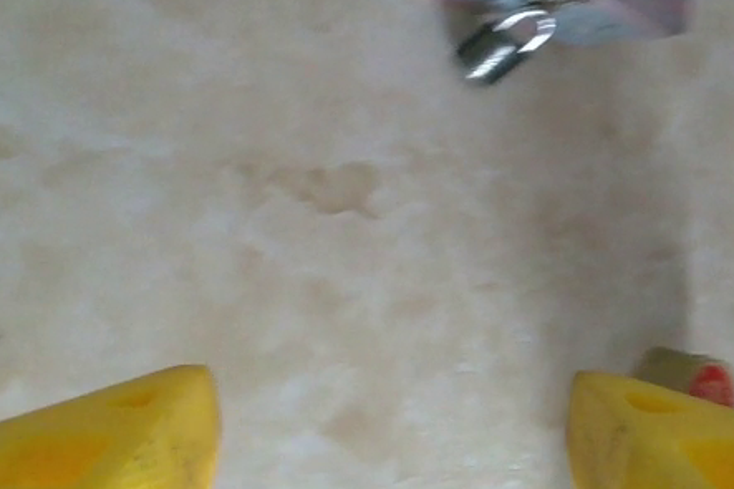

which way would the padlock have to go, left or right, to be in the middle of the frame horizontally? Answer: left
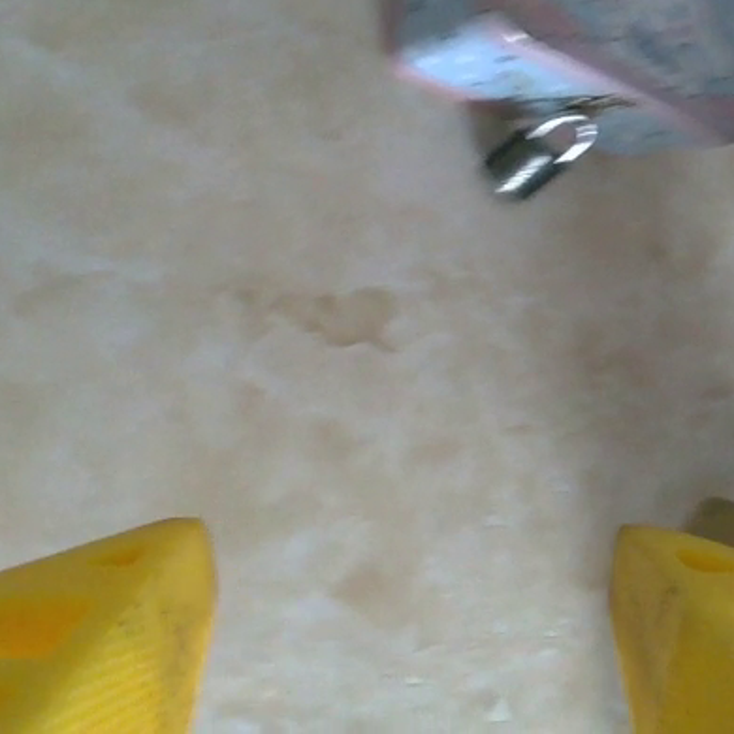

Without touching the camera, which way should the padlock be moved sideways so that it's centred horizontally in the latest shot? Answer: left
